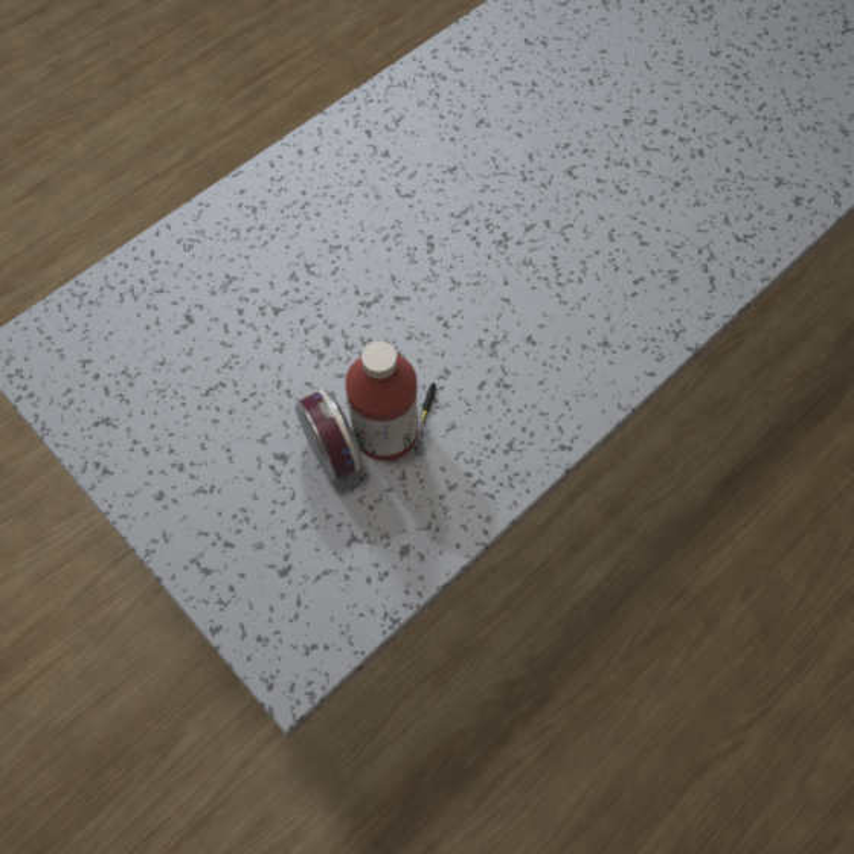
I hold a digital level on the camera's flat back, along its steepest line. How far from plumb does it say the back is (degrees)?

65°

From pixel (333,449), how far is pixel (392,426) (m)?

0.059 m

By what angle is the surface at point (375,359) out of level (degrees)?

0°

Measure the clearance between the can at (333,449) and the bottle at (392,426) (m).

0.007 m

